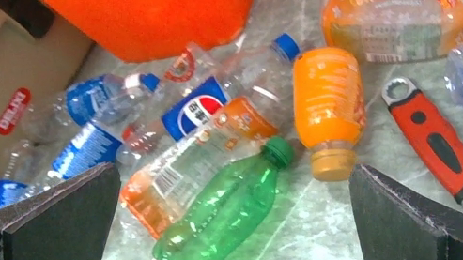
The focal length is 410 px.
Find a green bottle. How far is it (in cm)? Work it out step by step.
Location: (232, 206)
Edge pixels: (205, 187), (254, 230)
Size in the image = √((254 - 205)² + (230 - 187)²) = 65 px
Real size ≈ 5.8 cm
Distance from the camera = focal length · real size / size in the image = 410 · 5.8 / 65 = 36.6 cm
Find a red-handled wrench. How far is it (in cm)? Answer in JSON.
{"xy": [428, 132], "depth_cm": 34.3}
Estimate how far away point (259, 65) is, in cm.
44.2
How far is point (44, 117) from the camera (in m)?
0.592
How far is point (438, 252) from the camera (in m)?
0.080
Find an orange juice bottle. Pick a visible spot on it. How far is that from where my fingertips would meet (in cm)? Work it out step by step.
Where the fingertips would meet: at (233, 173), depth ≈ 14.9 cm
Orange juice bottle: at (329, 96), depth ≈ 35.5 cm
Ahead = object depth - fingertip depth = 35.5 - 14.9 = 20.6 cm
Right of the fingertips ≈ 7.5 cm
Down from the fingertips ≈ -4.1 cm
Straight-line distance = √(ahead² + right² + down²) = √(20.6² + 7.5² + (-4.1)²) = 22.3 cm
